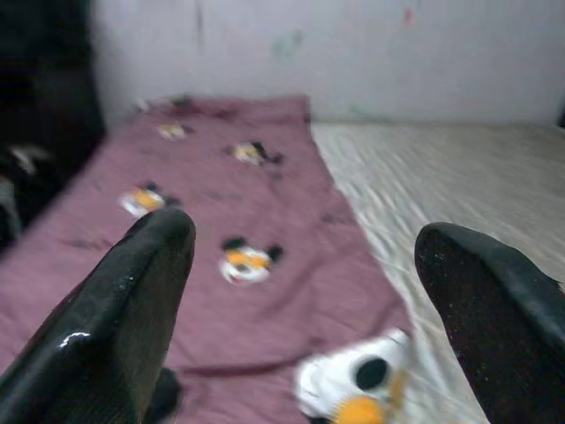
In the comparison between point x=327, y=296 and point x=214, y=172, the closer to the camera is point x=327, y=296.
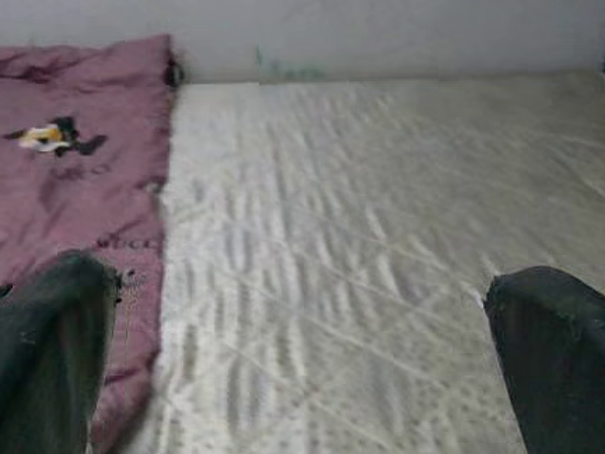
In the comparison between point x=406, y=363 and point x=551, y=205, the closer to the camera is point x=406, y=363.
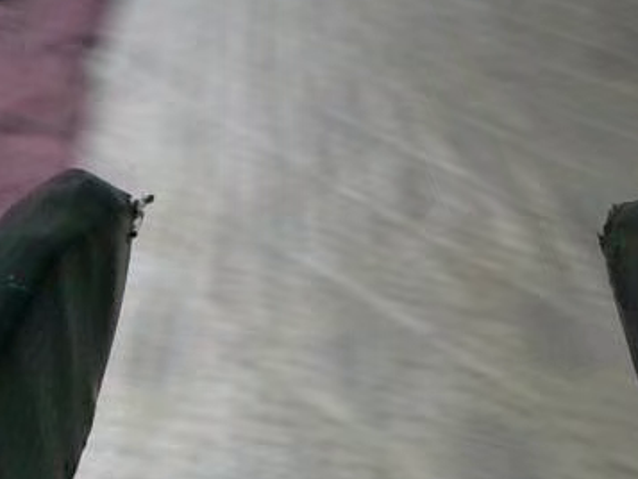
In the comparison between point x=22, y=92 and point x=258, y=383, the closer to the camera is point x=258, y=383.
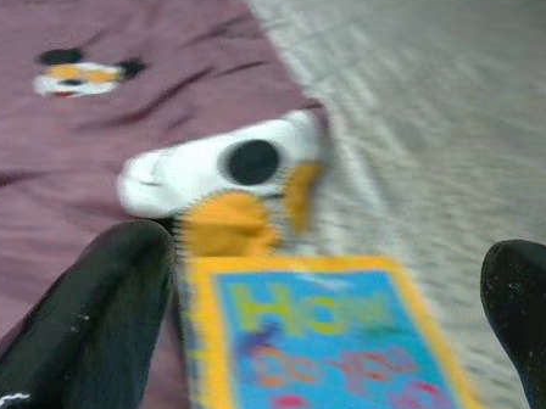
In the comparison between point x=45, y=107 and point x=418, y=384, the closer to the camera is point x=418, y=384.
